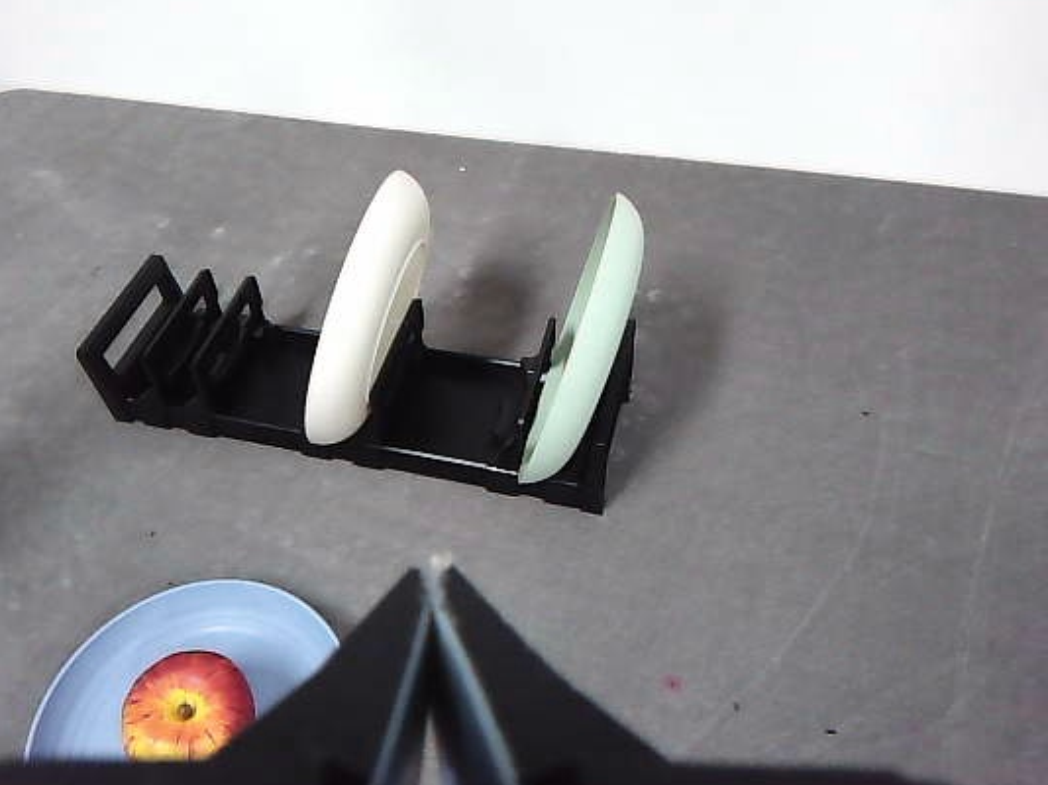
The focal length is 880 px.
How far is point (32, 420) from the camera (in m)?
0.726
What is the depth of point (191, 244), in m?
0.851
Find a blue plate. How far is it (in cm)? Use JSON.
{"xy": [273, 636], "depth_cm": 57.9}
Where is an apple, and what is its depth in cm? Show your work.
Position in the image: (191, 701)
Edge pixels: (123, 707), (254, 703)
Span in the image = √((254 - 123)² + (707 - 703)²) = 131 px
Real span ≈ 7.3 cm
Distance = focal length · real span / span in the image = 880 · 7.3 / 131 = 49.0 cm
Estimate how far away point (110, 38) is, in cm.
98.2
